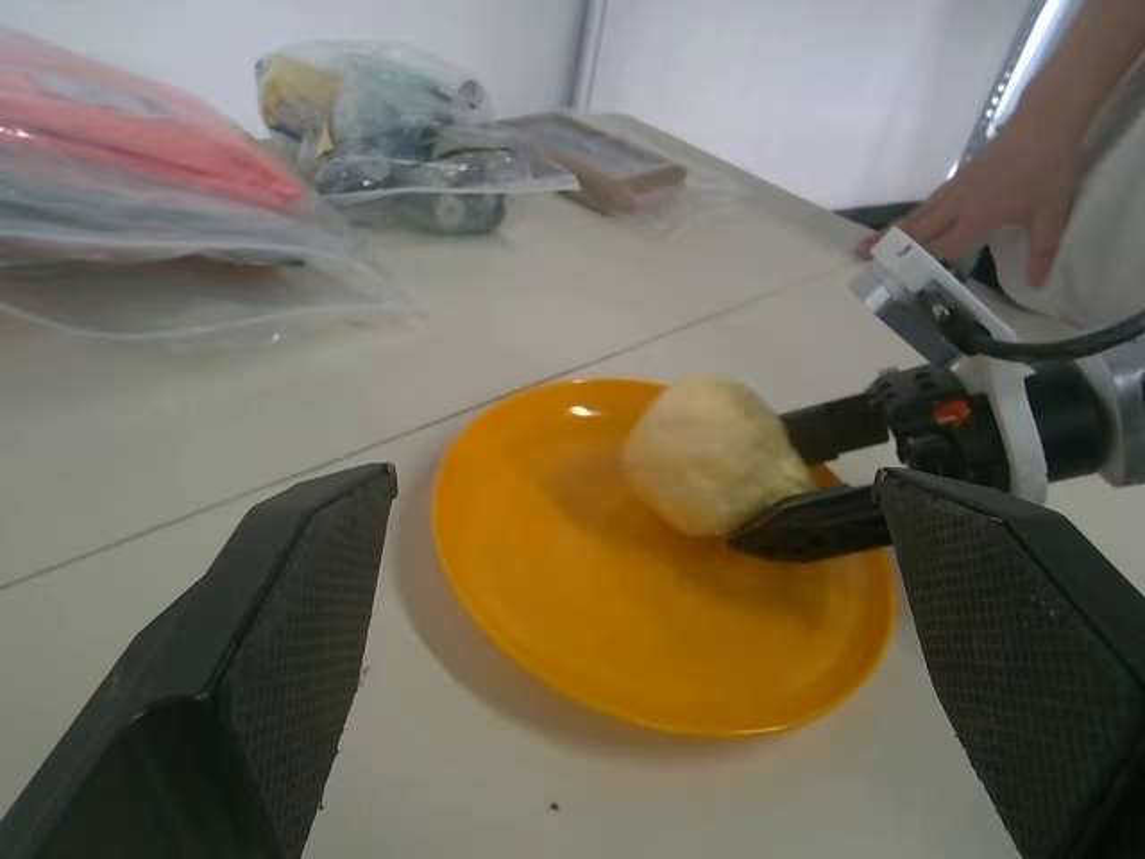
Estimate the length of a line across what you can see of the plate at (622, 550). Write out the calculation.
True span ≈ 18.8 cm
Opposite edges: (463, 430), (832, 707)
Apparent span = √((832 - 463)² + (707 - 430)²) = 461 px
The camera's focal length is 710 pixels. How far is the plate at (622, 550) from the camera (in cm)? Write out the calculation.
Depth = focal length · true span / apparent span = 710 · 18.8 / 461 = 29.0 cm
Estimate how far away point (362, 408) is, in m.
0.36
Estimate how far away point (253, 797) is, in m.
0.06
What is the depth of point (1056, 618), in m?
0.07
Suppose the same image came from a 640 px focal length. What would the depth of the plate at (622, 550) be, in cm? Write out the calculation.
Depth = focal length · true span / apparent span = 640 · 18.8 / 461 = 26.1 cm
